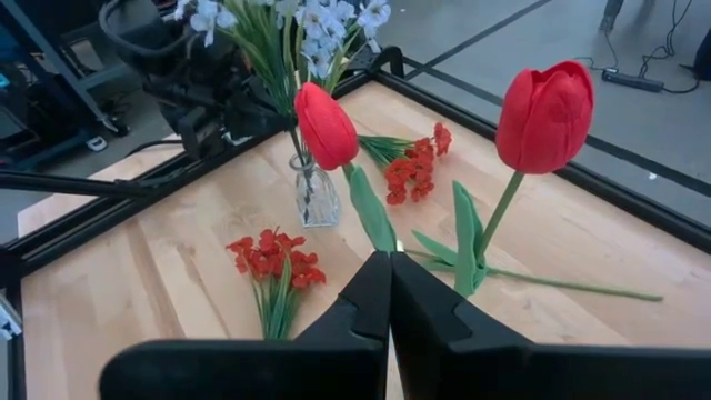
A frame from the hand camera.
Depth-wise, the broad green leaf located at (376, 223) or the red flower located at (549, 103): which comes first? the red flower
What's the actual width across the red flower located at (549, 103)? (in inches) roughly 1.3 in
Tell me the distance between the broad green leaf located at (376, 223) and the red flower located at (549, 103). (in inches) roughly 4.3 in
